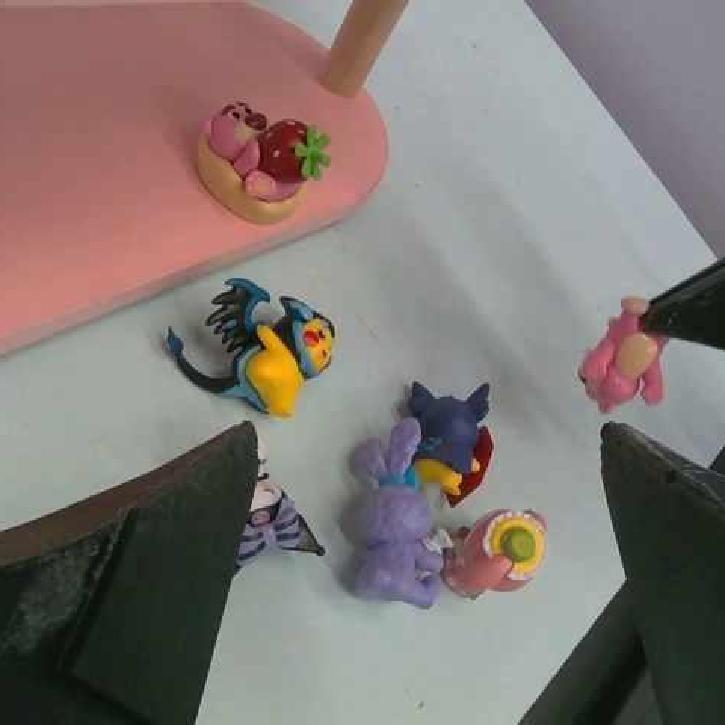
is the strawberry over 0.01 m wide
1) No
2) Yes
2

